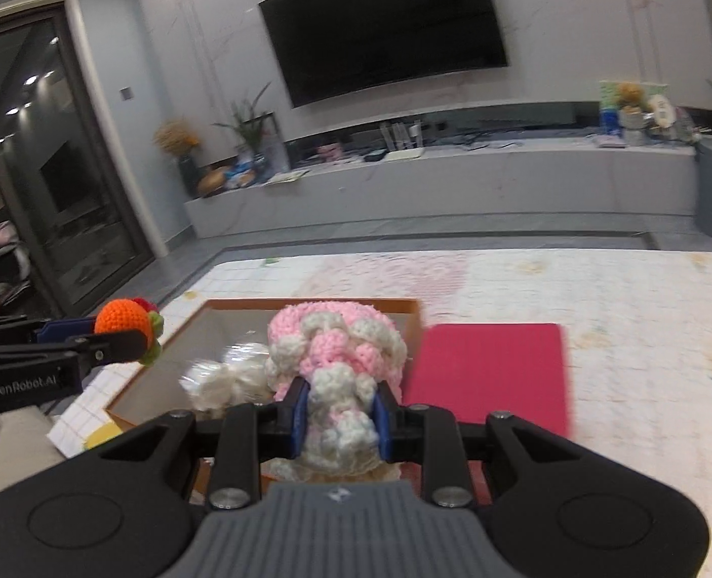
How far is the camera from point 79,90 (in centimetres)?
185.2

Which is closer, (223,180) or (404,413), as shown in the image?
(404,413)

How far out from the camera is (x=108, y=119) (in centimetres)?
202.0

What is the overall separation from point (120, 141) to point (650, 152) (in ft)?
10.201

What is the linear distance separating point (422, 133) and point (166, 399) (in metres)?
1.844

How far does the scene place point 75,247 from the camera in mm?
2091

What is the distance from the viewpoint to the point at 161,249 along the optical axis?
2.561 m

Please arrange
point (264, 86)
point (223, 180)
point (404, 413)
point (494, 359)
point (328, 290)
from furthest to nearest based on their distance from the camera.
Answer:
1. point (223, 180)
2. point (264, 86)
3. point (328, 290)
4. point (494, 359)
5. point (404, 413)

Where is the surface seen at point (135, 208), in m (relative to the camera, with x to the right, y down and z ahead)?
(-1.600, -0.602, 2.389)

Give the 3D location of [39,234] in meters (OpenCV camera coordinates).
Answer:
(-2.058, -0.378, 1.821)

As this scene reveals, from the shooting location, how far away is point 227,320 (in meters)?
0.484

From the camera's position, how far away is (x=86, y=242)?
85.28 inches

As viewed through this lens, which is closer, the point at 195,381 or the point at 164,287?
the point at 195,381

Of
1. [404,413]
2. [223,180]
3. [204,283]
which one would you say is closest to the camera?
[404,413]

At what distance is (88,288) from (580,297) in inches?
110.07

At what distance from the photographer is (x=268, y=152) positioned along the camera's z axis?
2230 mm

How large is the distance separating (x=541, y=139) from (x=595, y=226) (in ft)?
1.665

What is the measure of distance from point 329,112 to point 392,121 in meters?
0.368

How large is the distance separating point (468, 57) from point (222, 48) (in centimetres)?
151.7

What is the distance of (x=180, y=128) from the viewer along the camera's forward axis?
2.269 metres

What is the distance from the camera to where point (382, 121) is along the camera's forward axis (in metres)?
1.907

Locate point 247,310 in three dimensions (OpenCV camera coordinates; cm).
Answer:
(-13.7, 2.6, 46.5)

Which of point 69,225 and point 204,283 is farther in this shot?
point 69,225
